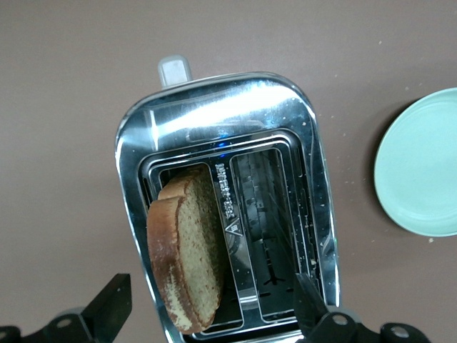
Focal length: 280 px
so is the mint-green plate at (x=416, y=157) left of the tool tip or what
no
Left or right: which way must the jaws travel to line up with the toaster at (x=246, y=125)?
right
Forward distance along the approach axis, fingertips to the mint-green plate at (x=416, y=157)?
approx. 8.6 inches
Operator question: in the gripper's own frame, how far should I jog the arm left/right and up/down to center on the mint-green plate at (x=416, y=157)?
right 10.4 inches / up 2.6 inches
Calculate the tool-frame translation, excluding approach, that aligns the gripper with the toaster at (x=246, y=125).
right 0.8 inches / up 3.7 inches
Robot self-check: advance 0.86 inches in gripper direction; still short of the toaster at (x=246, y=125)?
yes
